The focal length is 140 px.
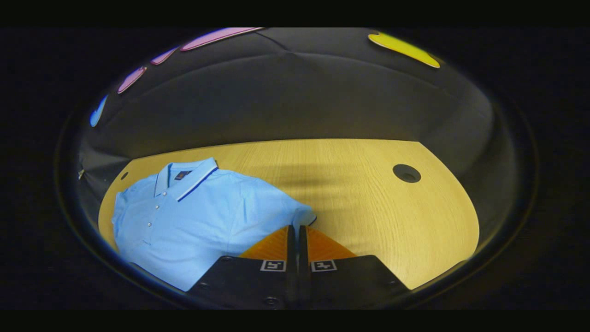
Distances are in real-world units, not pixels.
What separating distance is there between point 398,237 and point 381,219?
0.133ft

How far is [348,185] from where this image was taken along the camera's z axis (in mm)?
193

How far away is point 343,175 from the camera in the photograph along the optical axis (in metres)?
0.21

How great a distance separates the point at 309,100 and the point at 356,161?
15.5 cm

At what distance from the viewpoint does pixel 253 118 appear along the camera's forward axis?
10.22 inches

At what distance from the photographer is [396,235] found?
122mm

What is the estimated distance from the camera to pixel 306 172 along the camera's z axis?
0.736ft

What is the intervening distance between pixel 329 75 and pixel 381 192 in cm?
22.7

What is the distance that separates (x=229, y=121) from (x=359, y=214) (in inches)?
12.52

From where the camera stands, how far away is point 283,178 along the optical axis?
0.22 metres

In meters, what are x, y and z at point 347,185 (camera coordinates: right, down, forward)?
(0.076, 0.014, 0.193)

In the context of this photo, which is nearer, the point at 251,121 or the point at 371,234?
the point at 371,234

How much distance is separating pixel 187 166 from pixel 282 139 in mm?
251

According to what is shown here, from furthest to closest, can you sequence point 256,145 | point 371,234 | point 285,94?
1. point 256,145
2. point 285,94
3. point 371,234

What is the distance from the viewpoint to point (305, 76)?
166 millimetres

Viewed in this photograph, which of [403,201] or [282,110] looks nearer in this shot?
[403,201]

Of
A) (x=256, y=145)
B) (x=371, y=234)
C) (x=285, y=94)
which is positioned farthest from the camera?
(x=256, y=145)

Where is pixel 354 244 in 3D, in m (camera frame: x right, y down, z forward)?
(0.066, 0.086, 0.127)

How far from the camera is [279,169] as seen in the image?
235 mm

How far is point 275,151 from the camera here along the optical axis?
28.3cm

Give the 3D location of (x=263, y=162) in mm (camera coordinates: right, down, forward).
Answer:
(-58, -31, 254)

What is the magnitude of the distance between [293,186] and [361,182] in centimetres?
10.4
